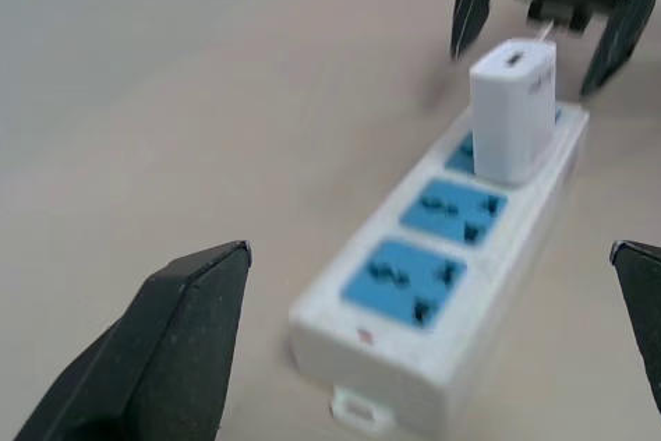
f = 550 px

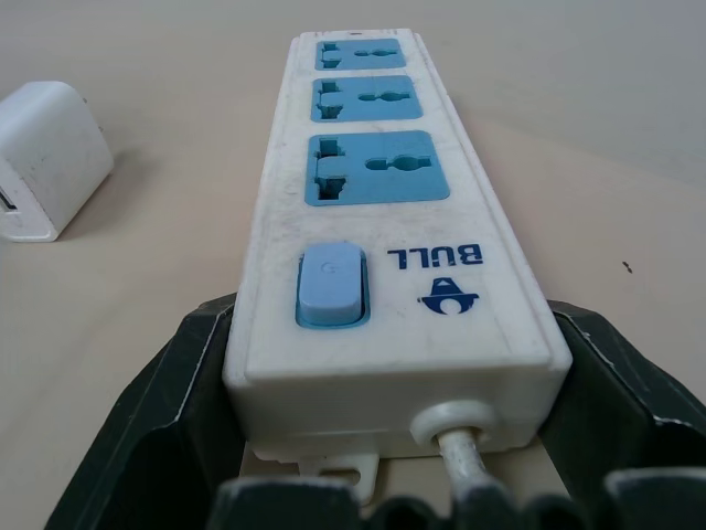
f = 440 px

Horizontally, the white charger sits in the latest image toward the left.
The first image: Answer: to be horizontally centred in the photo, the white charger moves left.
